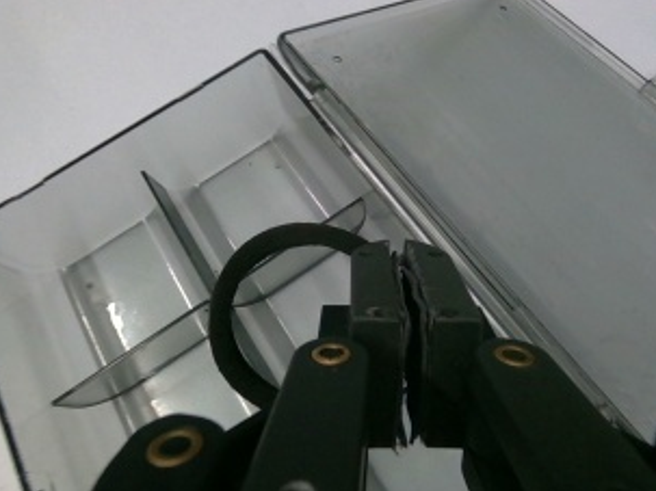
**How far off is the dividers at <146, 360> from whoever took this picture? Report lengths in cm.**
16.2 cm

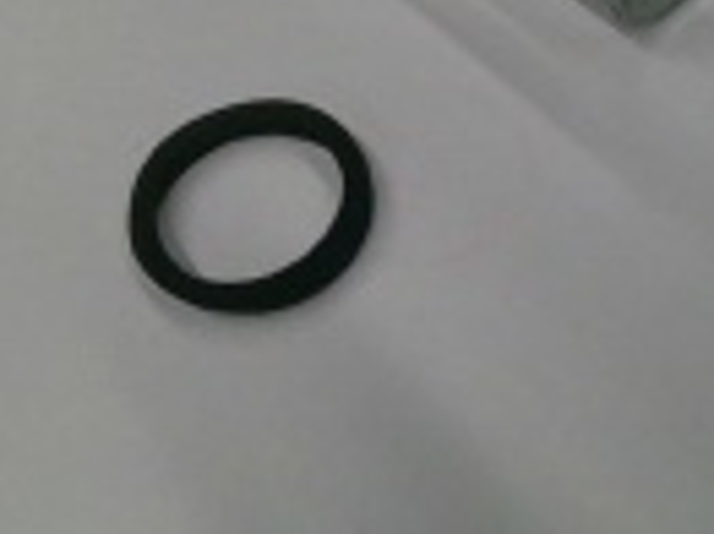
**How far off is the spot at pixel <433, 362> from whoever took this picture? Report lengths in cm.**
21.1 cm

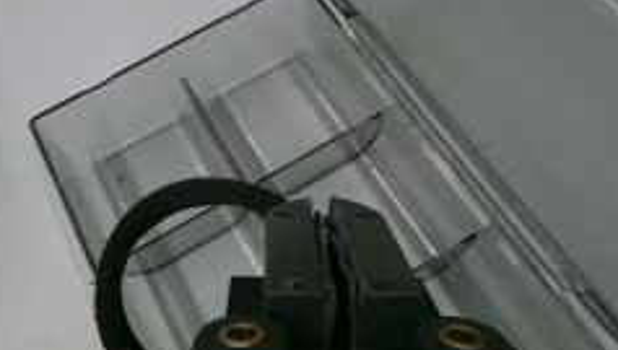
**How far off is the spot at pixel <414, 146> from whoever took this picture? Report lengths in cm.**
21.4 cm

